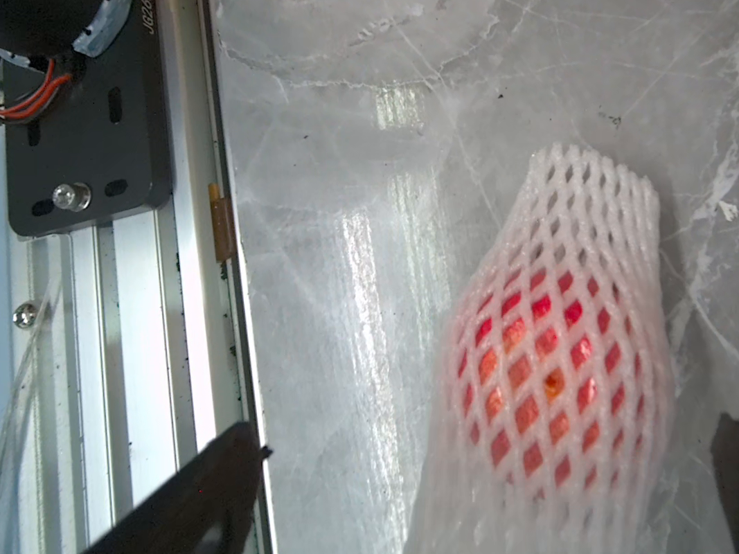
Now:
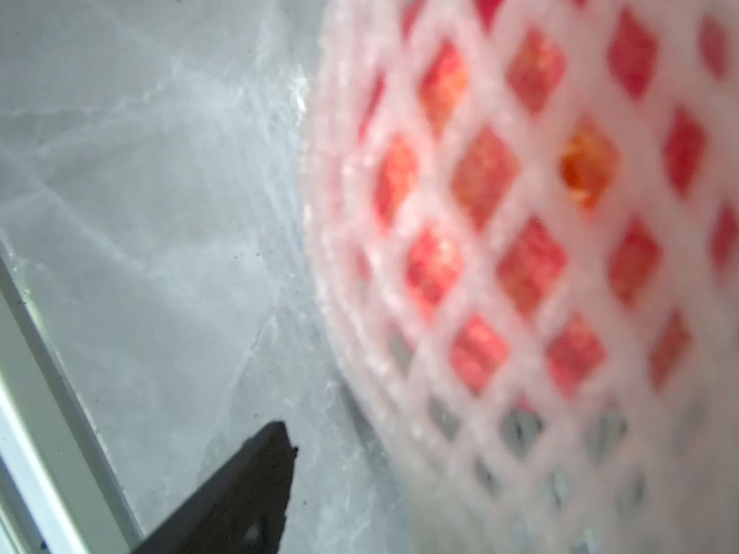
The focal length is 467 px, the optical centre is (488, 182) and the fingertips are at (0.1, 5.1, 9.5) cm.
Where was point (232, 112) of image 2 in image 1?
[399, 228]
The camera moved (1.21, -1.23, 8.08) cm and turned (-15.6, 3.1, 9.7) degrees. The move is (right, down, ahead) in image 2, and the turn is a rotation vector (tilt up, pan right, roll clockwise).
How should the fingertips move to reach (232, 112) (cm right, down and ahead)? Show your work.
Same point in image 1: (399, 228)
Lens distortion: small
Without the rotation = (399, 228) rotated by (15.6, -3.1, -9.7) degrees = (370, 117)
Parallax in x = 370 - 232 = 138 px
Pixels from centre = 370 - 488 = -118 px
Depth = (focal length * move right - pixels from centre * move ahead) / parallax = (467 * 1.21 - (-118) * 8.08) / 138 = (565.07 - (-953.44)) / 138 = 1518.51 / 138 = 11.0 cm
Right of the camera ≈ -6.0 cm
Down from the camera ≈ -1.5 cm
From the fingertips = (right, down, depth) - fingertips = (-6.0, -1.5, 11.0) - (0.1, 5.1, 9.5) = (-6.1, -6.6, 1.5) cm
If I closed now, would that point be between the fingertips? no
